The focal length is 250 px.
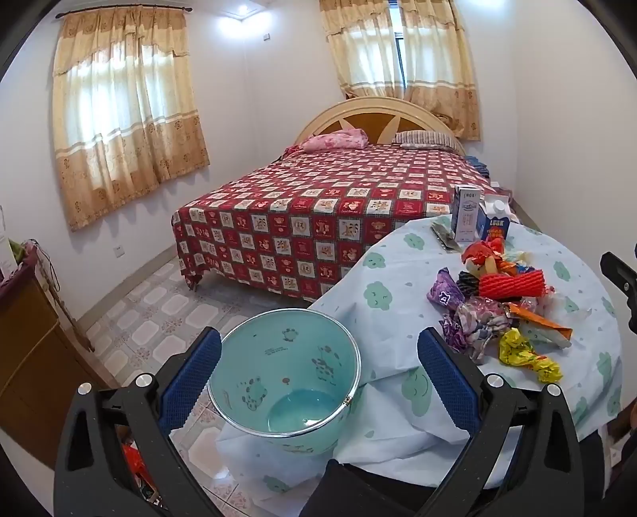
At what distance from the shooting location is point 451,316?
314 mm

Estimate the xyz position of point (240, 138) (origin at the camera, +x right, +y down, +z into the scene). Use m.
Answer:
(-0.962, -1.512, 2.634)

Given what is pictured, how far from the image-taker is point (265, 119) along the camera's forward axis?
109.37 inches

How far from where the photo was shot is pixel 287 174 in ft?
4.834

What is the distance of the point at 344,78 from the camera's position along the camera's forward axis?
2.152 metres

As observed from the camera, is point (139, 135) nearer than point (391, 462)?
No

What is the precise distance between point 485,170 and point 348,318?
2.325 m

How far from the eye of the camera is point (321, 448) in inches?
12.66

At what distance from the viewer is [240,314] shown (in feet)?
4.292

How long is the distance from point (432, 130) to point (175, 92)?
2.601 metres

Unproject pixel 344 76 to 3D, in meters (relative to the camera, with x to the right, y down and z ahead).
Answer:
(0.289, -2.037, 2.139)

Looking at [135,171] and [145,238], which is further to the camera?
[145,238]

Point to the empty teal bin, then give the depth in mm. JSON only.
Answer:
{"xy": [285, 378], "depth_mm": 466}

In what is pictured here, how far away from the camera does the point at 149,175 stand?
5.317ft

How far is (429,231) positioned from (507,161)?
247.5cm

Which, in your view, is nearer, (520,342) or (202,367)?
(202,367)

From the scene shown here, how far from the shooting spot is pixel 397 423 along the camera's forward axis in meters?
0.232

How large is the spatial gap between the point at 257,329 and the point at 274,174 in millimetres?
1337

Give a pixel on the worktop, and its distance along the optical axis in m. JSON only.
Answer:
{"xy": [382, 286], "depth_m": 0.405}
